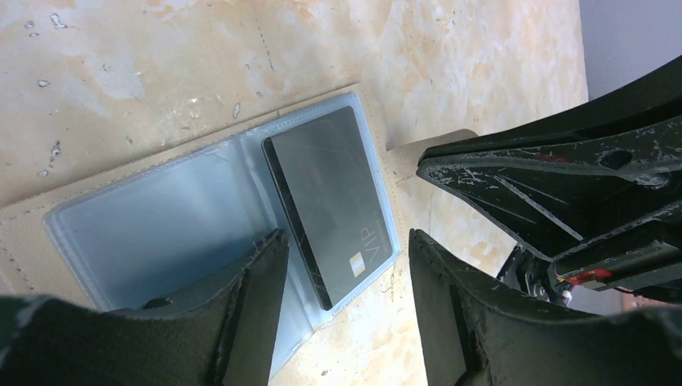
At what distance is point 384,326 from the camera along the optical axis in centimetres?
20.9

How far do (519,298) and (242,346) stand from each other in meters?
0.069

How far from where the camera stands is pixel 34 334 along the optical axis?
0.112 ft

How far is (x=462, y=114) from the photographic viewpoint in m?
0.262

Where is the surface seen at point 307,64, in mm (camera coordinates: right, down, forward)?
(-18, -60, 163)

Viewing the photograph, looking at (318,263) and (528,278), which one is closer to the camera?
(318,263)

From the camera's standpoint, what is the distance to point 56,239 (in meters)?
0.102

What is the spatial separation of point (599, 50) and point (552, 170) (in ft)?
1.810

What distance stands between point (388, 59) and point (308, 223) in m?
0.111

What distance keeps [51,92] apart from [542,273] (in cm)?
40.1

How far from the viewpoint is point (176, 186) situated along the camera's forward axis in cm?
12.3

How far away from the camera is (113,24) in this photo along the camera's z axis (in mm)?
111

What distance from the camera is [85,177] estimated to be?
0.107 meters

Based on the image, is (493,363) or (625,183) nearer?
(493,363)

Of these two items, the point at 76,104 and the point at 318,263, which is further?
the point at 318,263

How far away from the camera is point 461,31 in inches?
10.12

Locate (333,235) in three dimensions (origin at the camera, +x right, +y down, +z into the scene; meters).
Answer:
(-0.006, 0.020, 0.167)
